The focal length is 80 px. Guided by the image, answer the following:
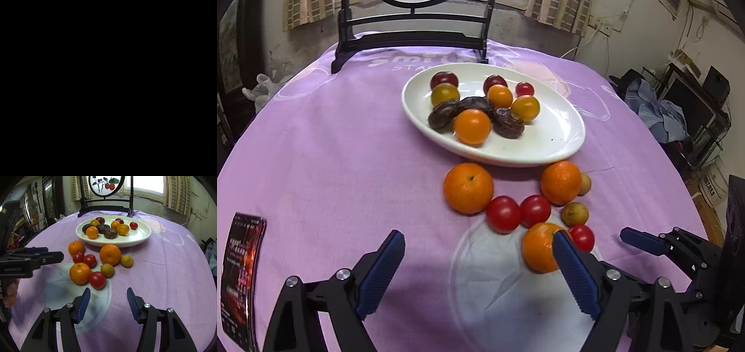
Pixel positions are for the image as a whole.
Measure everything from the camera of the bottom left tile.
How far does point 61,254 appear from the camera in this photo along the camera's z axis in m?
0.116

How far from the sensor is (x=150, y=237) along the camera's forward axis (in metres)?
0.260

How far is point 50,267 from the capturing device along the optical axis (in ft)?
0.619

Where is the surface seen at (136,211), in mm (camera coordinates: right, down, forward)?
(194, -390, 460)

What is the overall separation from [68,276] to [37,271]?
0.123 meters

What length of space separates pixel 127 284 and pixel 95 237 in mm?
174

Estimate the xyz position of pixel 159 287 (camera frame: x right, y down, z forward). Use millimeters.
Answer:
(100, 39, 143)

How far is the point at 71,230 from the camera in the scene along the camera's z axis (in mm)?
318

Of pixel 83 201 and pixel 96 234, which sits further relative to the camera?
pixel 83 201

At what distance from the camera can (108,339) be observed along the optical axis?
0.092 metres

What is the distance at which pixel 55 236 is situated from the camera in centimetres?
29.9

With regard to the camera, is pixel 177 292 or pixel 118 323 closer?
pixel 118 323

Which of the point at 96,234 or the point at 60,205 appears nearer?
the point at 96,234

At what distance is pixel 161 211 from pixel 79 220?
95.7 cm

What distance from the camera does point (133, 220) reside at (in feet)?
1.003

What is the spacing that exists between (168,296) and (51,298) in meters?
0.236

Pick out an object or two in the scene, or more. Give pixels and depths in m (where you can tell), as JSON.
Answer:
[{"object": "table", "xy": [169, 271], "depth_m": 0.165}, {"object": "plate", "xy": [142, 237]}, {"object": "screen stand", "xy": [106, 208], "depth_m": 0.435}]

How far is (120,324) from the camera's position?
107 millimetres
